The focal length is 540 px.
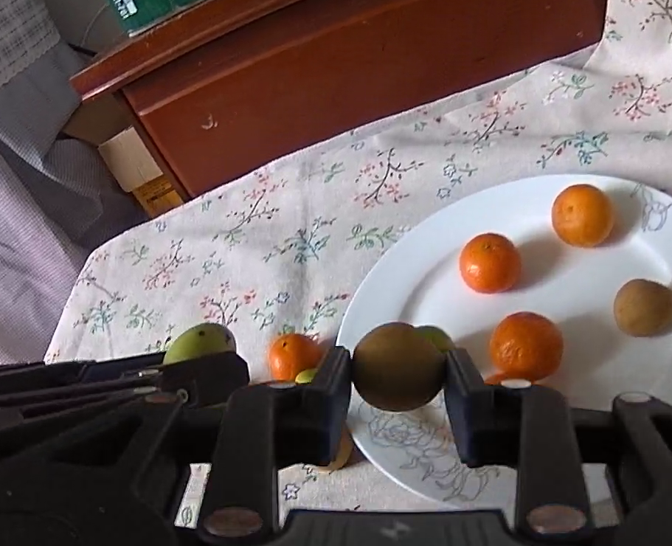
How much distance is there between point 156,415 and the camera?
8.8cm

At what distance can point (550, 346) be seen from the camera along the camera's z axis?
22.0 centimetres

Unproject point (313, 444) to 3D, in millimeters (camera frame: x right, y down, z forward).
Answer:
(-4, 31, 97)

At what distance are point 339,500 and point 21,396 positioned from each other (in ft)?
0.519

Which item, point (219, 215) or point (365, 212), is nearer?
point (365, 212)

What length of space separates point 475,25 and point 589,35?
3.78 inches

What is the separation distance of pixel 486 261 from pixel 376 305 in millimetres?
69

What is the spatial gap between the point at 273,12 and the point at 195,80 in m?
0.091

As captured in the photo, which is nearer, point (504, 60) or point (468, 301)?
point (468, 301)

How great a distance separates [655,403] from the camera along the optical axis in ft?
0.259

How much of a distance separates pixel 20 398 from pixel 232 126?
364 mm

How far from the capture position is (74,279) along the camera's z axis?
2.121 ft

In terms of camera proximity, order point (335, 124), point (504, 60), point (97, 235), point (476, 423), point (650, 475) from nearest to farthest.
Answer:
point (650, 475), point (476, 423), point (504, 60), point (335, 124), point (97, 235)

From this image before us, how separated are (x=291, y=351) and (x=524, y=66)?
0.966 ft

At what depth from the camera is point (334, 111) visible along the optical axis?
0.445 m

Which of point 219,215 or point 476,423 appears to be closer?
point 476,423

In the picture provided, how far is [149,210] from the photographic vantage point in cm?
69.3

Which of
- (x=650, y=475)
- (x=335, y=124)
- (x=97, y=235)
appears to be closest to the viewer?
(x=650, y=475)

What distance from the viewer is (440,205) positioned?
364 millimetres

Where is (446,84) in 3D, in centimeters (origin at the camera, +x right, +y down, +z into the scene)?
(8.9, -15.4, 42.3)

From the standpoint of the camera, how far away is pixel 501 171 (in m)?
0.352

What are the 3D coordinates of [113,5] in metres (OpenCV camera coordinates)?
(-0.185, -0.209, 0.379)

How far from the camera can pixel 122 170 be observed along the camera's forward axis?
64.2 centimetres
